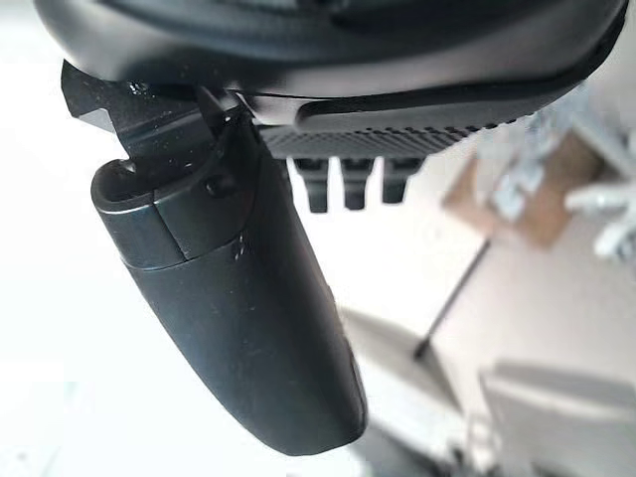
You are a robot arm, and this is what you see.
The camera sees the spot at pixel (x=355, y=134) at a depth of 84 mm.
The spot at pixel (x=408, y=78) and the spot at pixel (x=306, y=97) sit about 21 mm from each other.
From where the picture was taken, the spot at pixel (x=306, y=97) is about 64 mm away.
